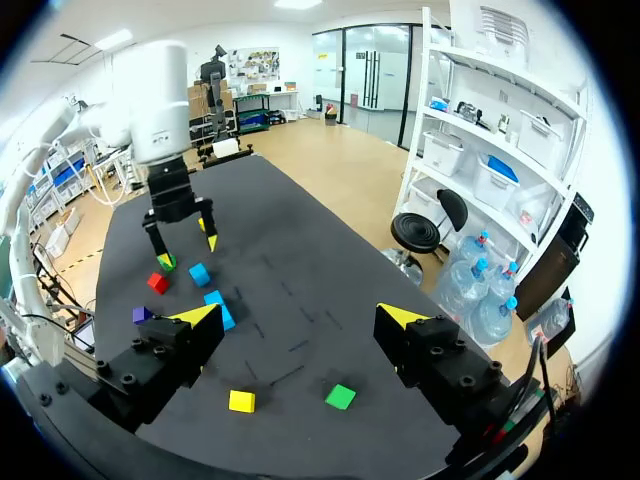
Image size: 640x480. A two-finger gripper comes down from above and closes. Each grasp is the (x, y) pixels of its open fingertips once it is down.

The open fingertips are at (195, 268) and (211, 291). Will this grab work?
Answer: No

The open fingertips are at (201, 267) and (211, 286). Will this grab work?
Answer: Yes

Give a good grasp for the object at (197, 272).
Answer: [[188, 290], [216, 268]]

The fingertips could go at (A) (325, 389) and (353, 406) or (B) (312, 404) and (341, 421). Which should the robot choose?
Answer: A

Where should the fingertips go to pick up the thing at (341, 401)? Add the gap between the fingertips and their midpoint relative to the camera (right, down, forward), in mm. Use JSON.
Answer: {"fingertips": [[323, 389], [355, 404]], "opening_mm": 54, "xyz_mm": [48, 239, 235]}

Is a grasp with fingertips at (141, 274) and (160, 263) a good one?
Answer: No

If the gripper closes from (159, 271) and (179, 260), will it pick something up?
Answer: Yes

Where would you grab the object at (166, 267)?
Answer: [[155, 263], [185, 266]]

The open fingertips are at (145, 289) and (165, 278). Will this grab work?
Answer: No

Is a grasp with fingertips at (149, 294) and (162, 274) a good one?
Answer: Yes

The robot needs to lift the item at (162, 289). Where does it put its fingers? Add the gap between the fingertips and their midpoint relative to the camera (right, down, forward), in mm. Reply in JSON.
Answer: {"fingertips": [[155, 302], [161, 271]], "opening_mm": 80, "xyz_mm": [-317, 114, 362]}

